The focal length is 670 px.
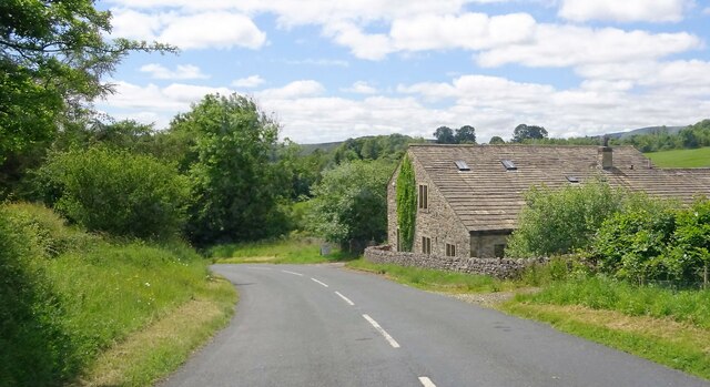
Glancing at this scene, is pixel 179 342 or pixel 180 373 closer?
pixel 180 373

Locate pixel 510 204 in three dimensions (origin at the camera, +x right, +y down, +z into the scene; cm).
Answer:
(780, 55, 3359)

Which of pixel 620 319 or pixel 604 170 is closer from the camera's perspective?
pixel 620 319

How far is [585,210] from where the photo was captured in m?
24.5

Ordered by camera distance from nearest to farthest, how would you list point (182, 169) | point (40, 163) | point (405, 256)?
point (40, 163)
point (405, 256)
point (182, 169)

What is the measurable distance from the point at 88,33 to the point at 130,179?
15.2m

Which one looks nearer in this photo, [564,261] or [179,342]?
[179,342]

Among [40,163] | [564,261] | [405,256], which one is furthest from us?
[405,256]

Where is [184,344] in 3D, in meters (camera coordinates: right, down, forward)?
(-3.14, 2.78, 12.40)

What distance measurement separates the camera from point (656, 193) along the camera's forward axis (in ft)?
121

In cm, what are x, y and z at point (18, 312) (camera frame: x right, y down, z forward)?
(-493, 174, 984)

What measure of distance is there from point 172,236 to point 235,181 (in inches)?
1526

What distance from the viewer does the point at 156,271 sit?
20.9 metres

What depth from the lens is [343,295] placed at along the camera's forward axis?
2341 centimetres

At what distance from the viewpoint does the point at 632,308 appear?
533 inches

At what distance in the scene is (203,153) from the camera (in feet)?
218

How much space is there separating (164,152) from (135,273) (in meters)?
38.3

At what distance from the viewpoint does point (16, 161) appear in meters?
29.2

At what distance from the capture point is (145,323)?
13.9m

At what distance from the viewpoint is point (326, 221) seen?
2087 inches

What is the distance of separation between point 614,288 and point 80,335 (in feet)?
36.8

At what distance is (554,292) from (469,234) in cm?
1336

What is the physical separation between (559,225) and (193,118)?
186 ft
